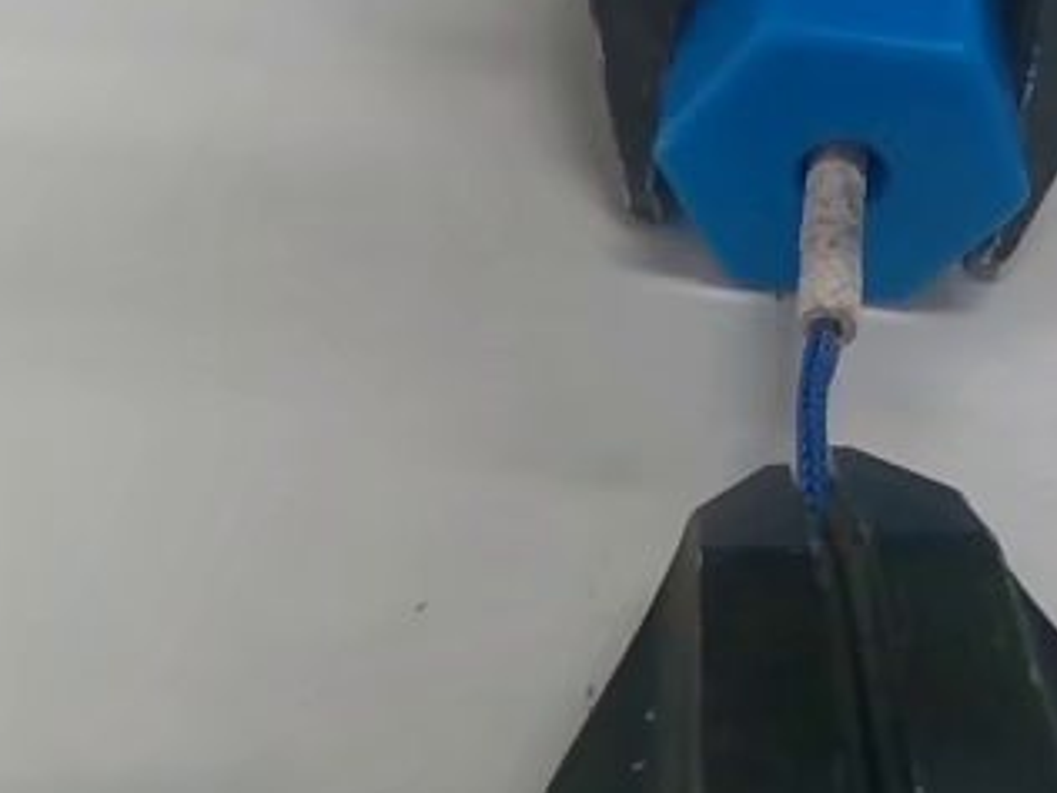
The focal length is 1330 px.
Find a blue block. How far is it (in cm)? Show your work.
Pixel: (847, 8)
Endpoints: (677, 53), (1010, 92)
Span in the image = sqrt((1010 - 677)^2 + (92 - 53)^2) = 335 px
Actual span: about 2.9 cm
Depth = focal length * actual span / span in the image = 1330 * 2.9 / 335 = 11.5 cm
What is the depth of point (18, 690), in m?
0.098
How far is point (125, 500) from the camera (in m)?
0.108
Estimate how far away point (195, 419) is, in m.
0.114
